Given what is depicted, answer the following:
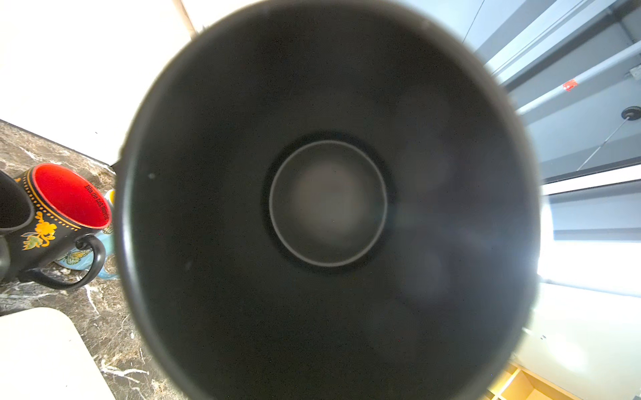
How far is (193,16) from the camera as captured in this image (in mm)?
503

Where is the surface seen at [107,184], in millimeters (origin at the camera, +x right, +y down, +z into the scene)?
(-570, -40, 607)

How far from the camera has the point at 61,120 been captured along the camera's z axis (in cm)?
52.6

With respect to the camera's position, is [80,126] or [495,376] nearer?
[495,376]

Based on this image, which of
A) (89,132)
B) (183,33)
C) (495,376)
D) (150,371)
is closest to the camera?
(495,376)

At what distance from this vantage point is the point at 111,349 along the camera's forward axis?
352 millimetres

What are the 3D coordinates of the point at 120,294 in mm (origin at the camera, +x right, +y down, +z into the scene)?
(-379, 169, 430)

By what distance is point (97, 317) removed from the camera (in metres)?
0.36

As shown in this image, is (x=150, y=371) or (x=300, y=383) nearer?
(x=300, y=383)

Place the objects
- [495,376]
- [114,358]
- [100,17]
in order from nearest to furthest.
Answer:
[495,376], [114,358], [100,17]

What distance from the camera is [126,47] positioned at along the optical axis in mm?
493

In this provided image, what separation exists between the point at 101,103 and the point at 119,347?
53.0 centimetres

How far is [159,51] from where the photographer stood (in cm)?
54.3

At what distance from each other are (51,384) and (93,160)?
56.0cm

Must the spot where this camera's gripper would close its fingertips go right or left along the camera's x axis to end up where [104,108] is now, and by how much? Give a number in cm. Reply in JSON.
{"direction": "left", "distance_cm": 53.9}

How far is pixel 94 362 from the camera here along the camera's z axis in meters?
0.31

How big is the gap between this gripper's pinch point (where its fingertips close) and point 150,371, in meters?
0.47

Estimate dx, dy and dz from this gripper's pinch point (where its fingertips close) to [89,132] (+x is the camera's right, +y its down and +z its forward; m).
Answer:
(-0.599, -0.220, 0.495)

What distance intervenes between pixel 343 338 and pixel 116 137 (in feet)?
2.81

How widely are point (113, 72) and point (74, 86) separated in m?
0.08

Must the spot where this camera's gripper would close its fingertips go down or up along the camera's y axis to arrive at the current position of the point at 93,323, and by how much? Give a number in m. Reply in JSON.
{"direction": "down", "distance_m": 0.130}

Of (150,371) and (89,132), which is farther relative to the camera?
(89,132)

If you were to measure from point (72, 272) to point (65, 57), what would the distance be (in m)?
0.39

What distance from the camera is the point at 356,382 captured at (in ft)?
0.20

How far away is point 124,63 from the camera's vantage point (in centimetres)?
51.6

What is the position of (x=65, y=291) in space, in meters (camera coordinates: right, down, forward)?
(-0.387, 0.130, 0.342)
